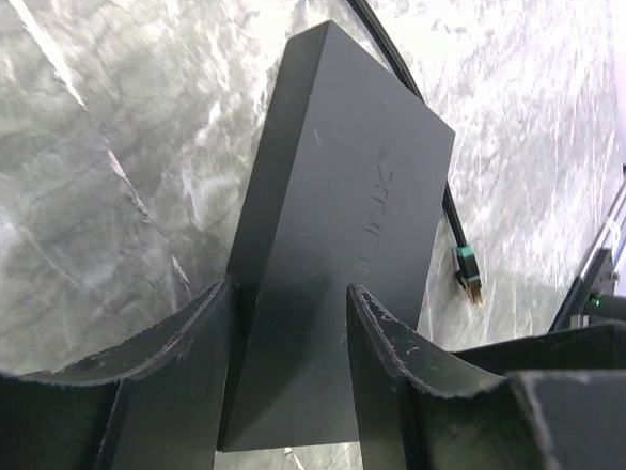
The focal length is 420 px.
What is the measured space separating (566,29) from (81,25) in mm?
437

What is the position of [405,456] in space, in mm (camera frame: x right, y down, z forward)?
(14, 32, 60)

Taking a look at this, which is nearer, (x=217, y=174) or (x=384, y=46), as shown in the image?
(x=217, y=174)

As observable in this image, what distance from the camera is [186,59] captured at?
0.482 feet

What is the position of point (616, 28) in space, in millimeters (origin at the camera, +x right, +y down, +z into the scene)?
(374, -254, 517)

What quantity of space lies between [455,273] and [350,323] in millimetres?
163

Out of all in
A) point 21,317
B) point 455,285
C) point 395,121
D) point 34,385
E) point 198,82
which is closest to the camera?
point 34,385

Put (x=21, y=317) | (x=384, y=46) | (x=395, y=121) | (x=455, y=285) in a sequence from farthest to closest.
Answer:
(x=455, y=285), (x=384, y=46), (x=395, y=121), (x=21, y=317)

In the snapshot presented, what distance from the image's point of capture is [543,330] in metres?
0.397

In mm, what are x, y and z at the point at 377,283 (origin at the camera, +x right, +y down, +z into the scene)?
(28, 21, 183)

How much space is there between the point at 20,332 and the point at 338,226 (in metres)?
0.110

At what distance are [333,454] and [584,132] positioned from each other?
43.5cm

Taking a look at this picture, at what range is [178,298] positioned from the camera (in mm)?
149

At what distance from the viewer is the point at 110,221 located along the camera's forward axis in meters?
0.132

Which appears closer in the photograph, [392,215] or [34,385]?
[34,385]

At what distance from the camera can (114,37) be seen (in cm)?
13.1

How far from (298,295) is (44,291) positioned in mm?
81

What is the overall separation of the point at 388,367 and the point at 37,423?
5.4 centimetres

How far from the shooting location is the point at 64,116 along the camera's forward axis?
0.122m

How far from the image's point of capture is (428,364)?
7.8 cm

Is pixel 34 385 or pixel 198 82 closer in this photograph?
pixel 34 385

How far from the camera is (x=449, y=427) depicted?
49 mm

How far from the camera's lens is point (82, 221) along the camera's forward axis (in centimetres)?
12.7
